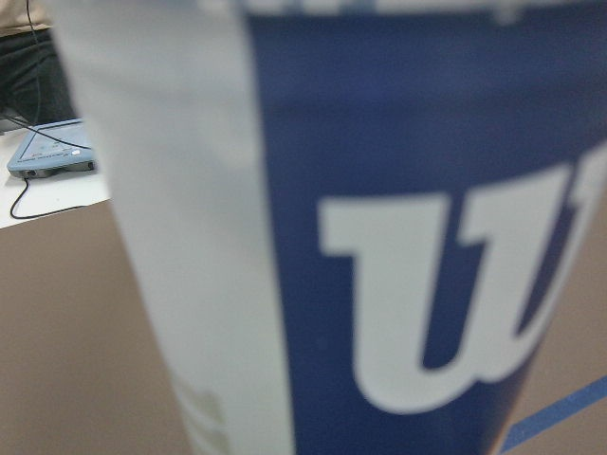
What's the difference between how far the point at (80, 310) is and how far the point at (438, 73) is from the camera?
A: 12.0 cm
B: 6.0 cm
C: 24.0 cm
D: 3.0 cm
C
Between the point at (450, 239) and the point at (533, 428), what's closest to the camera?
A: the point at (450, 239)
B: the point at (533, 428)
A
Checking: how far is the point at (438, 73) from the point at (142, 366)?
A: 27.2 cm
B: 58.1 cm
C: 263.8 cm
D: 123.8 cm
A
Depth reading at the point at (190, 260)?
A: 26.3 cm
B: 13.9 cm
B
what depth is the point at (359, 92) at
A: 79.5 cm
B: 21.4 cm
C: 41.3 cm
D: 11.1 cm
D
